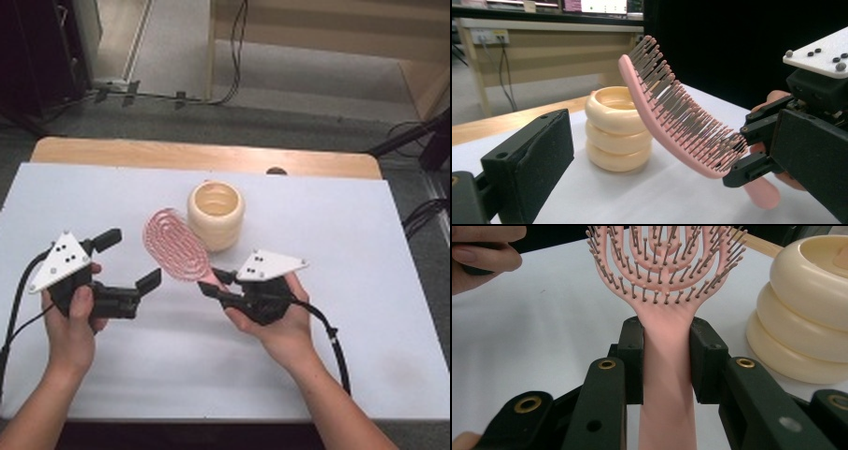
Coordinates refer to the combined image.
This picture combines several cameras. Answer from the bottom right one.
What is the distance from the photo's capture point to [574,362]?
0.211 meters

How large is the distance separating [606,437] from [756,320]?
19.9 centimetres

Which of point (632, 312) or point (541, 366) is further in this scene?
point (632, 312)

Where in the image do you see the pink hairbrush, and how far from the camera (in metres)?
[664, 296], 0.093 metres

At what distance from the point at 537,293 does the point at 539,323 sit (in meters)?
0.071

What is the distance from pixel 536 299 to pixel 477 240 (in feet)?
0.486

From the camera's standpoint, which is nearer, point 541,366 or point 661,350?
point 661,350

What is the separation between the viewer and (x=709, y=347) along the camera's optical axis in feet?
0.261

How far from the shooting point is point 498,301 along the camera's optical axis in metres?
0.284

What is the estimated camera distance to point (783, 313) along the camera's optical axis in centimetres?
16.3

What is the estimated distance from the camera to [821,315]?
137mm

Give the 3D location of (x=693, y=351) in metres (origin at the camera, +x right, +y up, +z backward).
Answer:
(0.020, -0.006, -0.093)

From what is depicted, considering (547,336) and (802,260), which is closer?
(802,260)

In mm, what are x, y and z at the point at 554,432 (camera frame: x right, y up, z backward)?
(-29, -29, -61)

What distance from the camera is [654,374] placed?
0.307 ft

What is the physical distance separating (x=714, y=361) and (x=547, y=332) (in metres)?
0.220

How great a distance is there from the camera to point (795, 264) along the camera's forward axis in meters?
0.149

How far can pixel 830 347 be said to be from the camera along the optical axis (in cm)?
14.9
